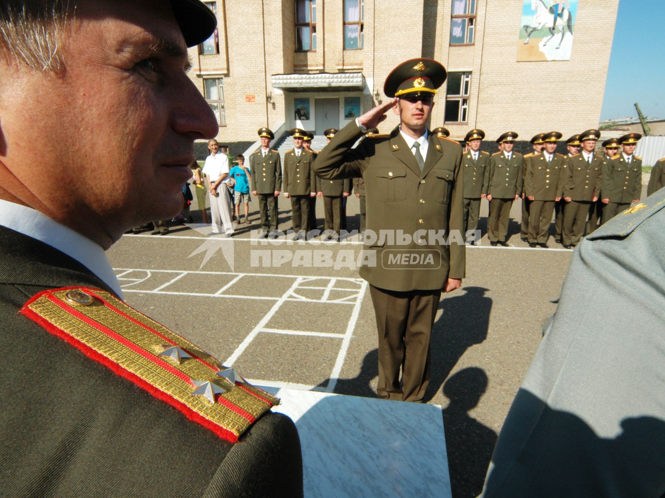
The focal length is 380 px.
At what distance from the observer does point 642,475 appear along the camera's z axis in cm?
64

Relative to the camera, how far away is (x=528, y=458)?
763 millimetres

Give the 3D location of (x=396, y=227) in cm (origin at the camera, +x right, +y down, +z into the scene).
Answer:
(48, -16, 283)

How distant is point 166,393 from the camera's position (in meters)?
0.50

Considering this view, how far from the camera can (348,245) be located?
306 inches

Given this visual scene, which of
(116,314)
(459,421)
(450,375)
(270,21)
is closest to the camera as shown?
(116,314)

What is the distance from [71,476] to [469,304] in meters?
4.90

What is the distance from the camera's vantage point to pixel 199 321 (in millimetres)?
4327

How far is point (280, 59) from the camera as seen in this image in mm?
18570

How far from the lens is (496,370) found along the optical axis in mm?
3411

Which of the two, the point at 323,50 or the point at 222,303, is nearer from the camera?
the point at 222,303

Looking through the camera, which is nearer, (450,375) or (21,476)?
(21,476)

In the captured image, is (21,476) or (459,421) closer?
(21,476)

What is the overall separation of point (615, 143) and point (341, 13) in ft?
49.3

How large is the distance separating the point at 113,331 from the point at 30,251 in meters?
0.19

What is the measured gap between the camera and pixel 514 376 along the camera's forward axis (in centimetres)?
332

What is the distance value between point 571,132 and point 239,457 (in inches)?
834

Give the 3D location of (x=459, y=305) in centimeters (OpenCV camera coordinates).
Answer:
(161, 71, 480)

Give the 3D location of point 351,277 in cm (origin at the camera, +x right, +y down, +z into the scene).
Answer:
(30, 45, 600)

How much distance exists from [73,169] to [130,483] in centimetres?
50

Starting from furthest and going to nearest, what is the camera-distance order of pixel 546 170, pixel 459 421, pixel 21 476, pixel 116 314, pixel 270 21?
pixel 270 21
pixel 546 170
pixel 459 421
pixel 116 314
pixel 21 476

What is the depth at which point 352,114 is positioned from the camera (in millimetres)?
19800

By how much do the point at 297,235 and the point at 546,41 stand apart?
16.2 m
